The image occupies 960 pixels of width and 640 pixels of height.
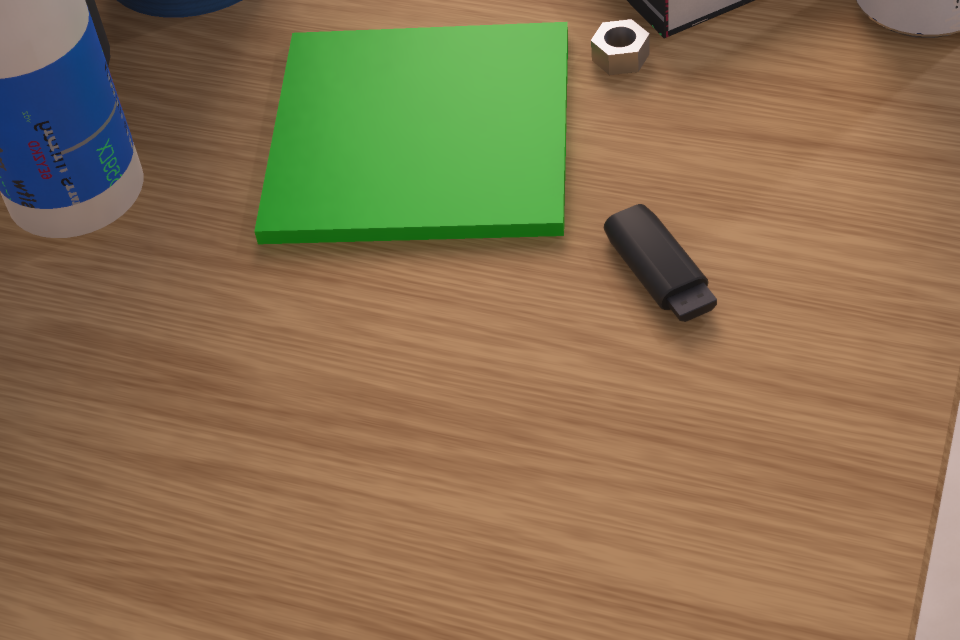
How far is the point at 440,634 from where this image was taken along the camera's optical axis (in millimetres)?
469

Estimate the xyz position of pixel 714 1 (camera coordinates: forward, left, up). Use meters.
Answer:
(0.633, -0.091, 0.123)

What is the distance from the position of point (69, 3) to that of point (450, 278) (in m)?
0.15

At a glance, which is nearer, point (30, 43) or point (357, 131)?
point (30, 43)

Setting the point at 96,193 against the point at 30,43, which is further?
the point at 96,193

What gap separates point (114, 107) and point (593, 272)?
6.98 inches

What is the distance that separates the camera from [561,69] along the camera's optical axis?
24.19 inches

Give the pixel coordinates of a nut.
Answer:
[620,47]

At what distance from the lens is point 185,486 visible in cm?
51.1

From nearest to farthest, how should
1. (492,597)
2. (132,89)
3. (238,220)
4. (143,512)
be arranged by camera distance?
(492,597) < (143,512) < (238,220) < (132,89)

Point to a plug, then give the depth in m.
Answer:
(660, 262), 0.541 m

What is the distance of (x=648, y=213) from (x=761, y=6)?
0.13 meters

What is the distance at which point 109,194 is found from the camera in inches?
22.99

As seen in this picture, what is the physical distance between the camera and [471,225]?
0.56 m

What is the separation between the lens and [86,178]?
0.57 m

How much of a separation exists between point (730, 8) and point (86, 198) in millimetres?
256

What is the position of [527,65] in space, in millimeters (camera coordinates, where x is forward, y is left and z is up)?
(618, -18, 96)

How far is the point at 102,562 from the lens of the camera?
495 mm

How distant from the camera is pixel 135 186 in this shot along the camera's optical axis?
596 mm
